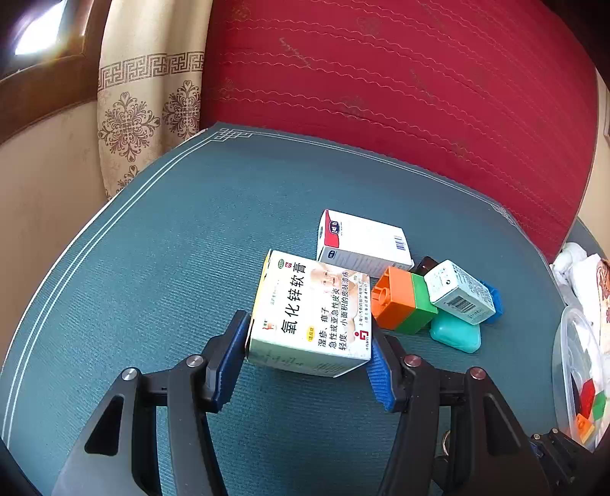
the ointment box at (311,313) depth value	9 centimetres.
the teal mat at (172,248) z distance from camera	17 centimetres.
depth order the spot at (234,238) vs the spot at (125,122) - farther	The spot at (125,122).
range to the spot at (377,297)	15 centimetres.
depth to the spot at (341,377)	12 centimetres.
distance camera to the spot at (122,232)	17 centimetres.
